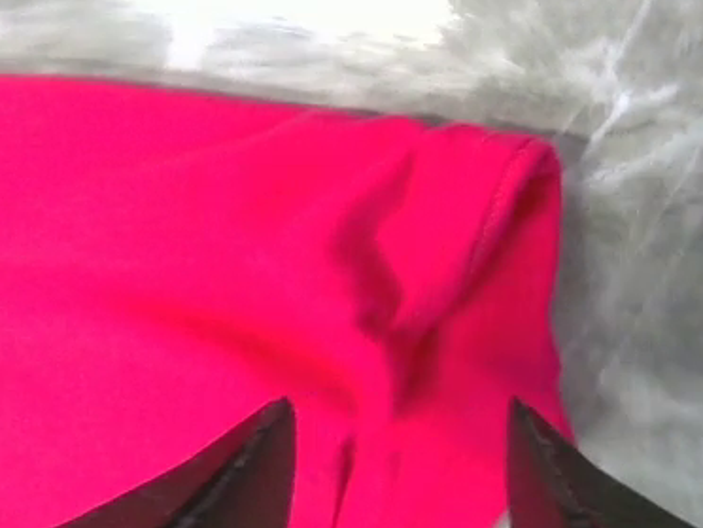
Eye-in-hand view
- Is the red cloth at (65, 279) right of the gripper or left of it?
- For the red cloth at (65, 279), it's left.
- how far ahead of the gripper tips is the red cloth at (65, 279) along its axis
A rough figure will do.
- Around 6 centimeters forward.
